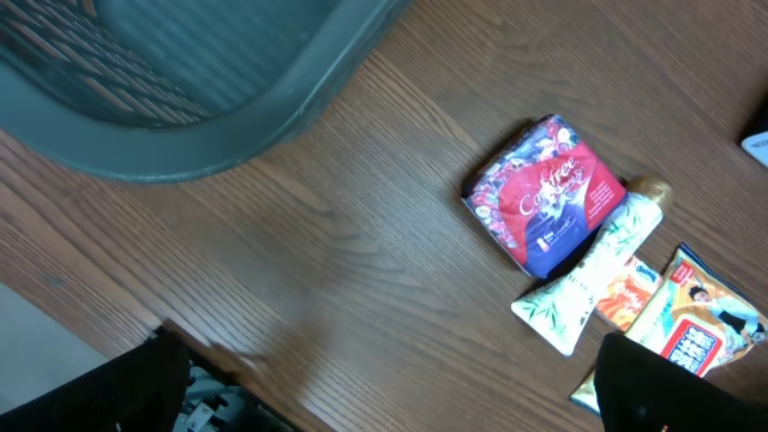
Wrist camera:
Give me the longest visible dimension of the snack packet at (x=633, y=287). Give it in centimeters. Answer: Approximately 7.4 cm.
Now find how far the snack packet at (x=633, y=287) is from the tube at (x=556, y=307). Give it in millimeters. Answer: Estimated: 100 mm.
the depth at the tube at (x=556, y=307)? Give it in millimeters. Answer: Around 404 mm.
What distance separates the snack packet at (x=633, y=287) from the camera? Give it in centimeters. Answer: Depth: 42.7 cm.
